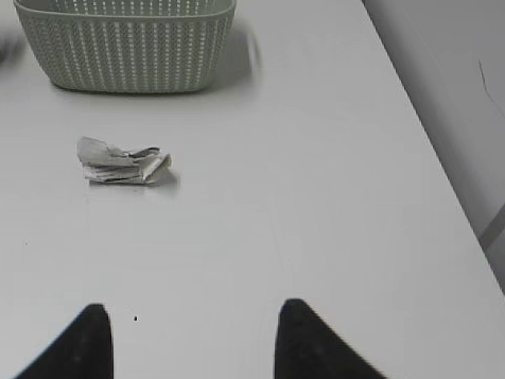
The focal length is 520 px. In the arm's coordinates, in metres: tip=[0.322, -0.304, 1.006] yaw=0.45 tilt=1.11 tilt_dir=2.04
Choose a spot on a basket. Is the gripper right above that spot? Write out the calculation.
Basket: at (131, 47)
Going straight down, the gripper lands: below the picture
Error right in the picture ≈ -0.056 m
Error up in the picture ≈ 0.365 m
Picture right, in the arm's axes = (cos(yaw), sin(yaw)) = (cos(0.45), sin(0.45)) = (0.900, 0.435)
Picture up, in the arm's axes = (-sin(yaw), cos(yaw)) = (-0.435, 0.900)
Move = error right × picture right + error up × picture up = -0.056 × (0.900, 0.435) + 0.365 × (-0.435, 0.900) = (-0.209, 0.304) m
New position = tip + move = (0.322, -0.304) + (-0.209, 0.304) = (0.113, 0.000) m
Distance to move = √((-0.209)² + 0.304²) = 0.369 m
Lined up (within 0.02 m)? 0.369 ≥ 0.02, so no
